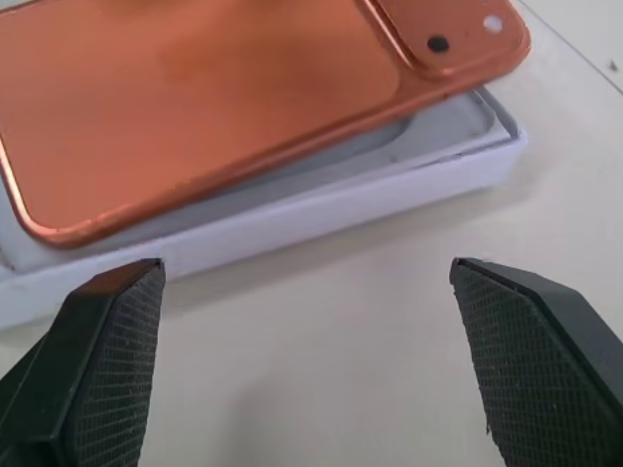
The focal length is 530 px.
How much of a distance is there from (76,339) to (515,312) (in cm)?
6.3

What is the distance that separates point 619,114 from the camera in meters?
0.236

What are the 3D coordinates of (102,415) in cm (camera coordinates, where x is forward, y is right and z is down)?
(6.5, -2.7, 2.3)

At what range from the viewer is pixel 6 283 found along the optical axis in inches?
4.88

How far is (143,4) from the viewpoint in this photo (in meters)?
0.159

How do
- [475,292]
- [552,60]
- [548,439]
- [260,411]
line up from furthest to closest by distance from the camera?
[552,60]
[260,411]
[475,292]
[548,439]

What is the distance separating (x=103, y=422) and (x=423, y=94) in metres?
0.130

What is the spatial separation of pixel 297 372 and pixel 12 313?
0.249 feet

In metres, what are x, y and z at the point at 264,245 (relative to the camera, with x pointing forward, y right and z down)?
(0.159, -0.015, 0.004)

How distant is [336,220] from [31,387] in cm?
11.7

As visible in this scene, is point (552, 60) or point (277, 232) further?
point (552, 60)

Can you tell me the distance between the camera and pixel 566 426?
68 mm

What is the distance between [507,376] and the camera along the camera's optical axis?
8.3cm

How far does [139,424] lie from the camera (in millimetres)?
80

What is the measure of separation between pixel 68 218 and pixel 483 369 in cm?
10.1

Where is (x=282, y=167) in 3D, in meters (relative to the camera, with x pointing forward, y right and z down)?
(0.158, -0.009, -0.020)

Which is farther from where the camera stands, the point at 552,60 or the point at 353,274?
the point at 552,60

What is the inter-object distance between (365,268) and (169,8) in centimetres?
10.1

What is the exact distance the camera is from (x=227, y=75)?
0.498 feet

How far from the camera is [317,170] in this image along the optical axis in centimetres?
16.5

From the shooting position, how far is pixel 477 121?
189 millimetres

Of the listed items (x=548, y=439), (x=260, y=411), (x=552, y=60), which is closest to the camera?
(x=548, y=439)

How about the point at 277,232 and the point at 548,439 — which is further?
the point at 277,232
